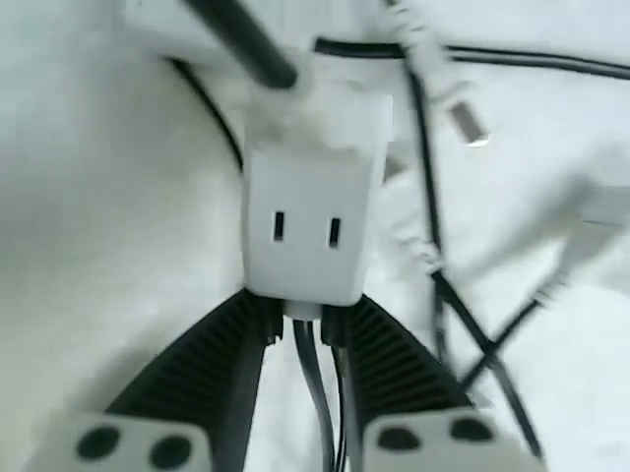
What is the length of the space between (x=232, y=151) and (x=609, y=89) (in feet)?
0.524

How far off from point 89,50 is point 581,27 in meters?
0.190

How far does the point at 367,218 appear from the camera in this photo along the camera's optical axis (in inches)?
4.08

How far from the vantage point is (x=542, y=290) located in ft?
0.622

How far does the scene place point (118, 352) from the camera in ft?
0.546

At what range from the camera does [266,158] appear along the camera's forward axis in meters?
0.097

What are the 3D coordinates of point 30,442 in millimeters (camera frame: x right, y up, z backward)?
(-103, -79, -164)

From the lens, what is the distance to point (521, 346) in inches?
7.77

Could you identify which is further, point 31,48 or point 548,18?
point 548,18

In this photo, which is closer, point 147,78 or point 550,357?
point 147,78

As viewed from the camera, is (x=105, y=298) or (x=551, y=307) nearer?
(x=105, y=298)

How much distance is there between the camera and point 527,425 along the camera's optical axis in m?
0.198

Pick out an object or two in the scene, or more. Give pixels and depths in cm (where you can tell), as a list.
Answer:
- white two-slot block [310,231]: 10.5 cm
- cords [430,188]

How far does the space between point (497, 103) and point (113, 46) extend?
14.6cm

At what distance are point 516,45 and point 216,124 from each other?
12.2 centimetres

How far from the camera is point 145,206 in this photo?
0.162 metres

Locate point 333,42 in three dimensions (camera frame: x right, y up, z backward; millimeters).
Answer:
(9, 70, -168)

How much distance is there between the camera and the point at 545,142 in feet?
0.613
